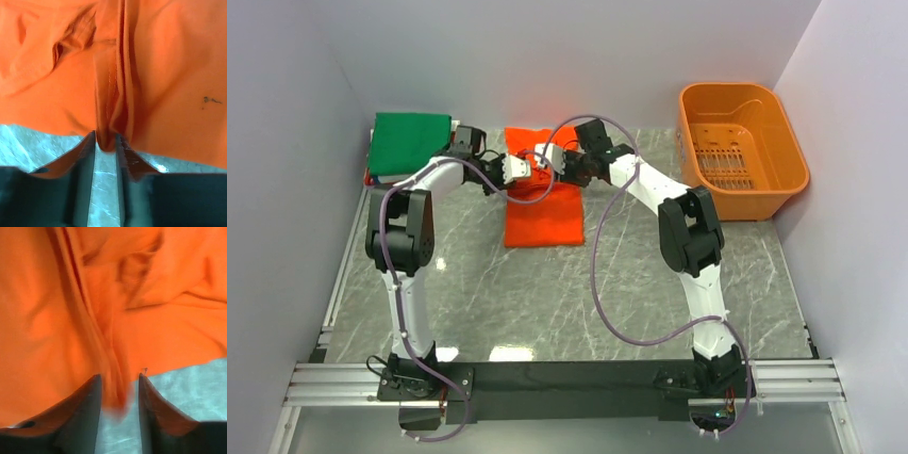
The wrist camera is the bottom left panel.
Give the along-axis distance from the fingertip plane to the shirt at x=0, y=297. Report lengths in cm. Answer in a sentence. For the fingertips to be even with the shirt at x=0, y=297, the arm must advance 5.3 cm.
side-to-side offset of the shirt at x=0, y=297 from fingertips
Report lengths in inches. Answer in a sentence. The lateral shift required before the jaws line up with the shirt at x=0, y=297 is 3.3 in to the left.
